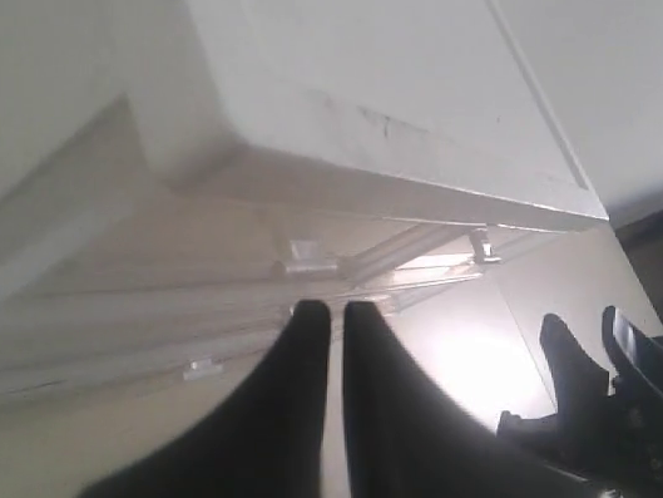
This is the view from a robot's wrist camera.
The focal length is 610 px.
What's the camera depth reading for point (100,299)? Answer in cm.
Depth: 18.1 cm.
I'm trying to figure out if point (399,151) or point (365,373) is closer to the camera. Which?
Point (365,373) is the nearer one.
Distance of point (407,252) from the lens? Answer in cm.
About 29.1 cm.
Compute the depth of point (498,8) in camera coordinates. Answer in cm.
44.2 cm from the camera.
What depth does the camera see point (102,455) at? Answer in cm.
32.5 cm.
